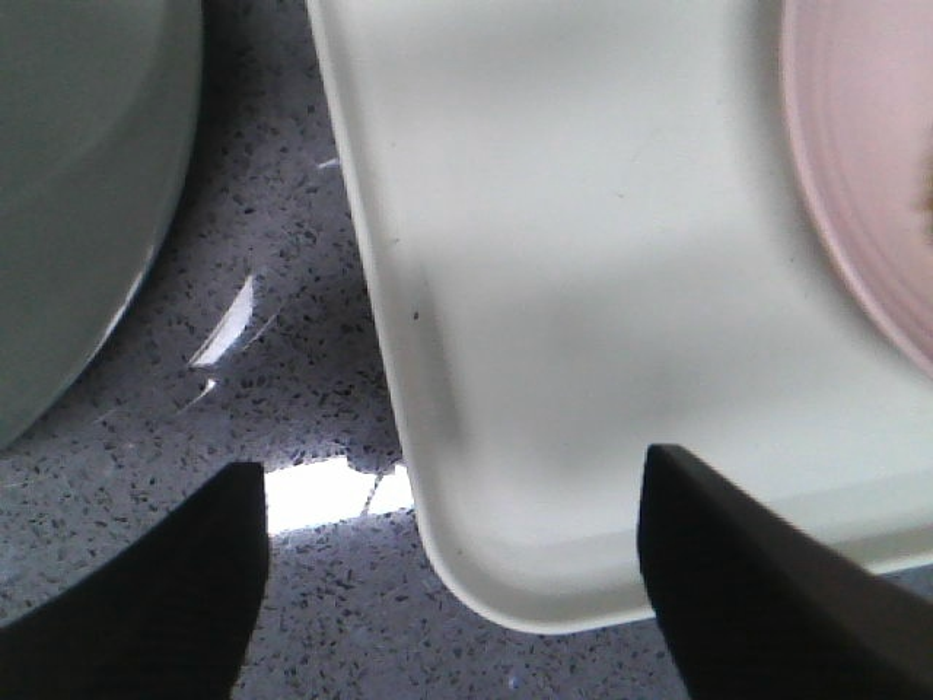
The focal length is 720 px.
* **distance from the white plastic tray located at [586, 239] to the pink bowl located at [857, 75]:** 7.8 centimeters
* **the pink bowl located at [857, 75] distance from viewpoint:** 18.4 centimeters
